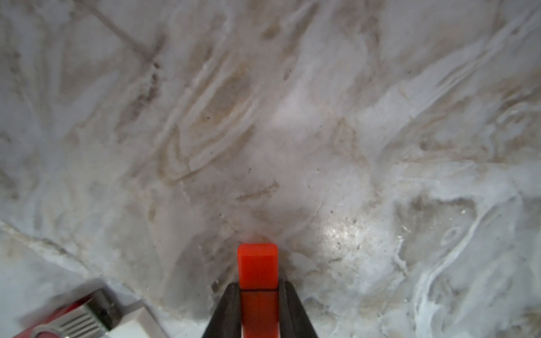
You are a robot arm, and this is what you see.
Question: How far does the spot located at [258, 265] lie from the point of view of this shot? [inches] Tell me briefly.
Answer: About 3.2 inches.

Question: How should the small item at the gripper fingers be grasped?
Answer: It should be grasped gently by its two long sides, with even pressure so that it does not slip.

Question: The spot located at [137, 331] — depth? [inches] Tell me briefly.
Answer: I'd say 3.4 inches.

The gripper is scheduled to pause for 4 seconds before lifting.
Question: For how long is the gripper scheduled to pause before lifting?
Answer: The gripper is scheduled to pause for 4 seconds.

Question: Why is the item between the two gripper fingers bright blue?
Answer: The item between the gripper fingers is not blue; it is orange-red.

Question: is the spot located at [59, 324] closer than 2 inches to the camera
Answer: No.

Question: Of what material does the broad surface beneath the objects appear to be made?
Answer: Marble or marble-like stone

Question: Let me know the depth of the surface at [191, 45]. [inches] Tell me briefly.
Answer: Roughly 2.8 inches from the viewpoint.

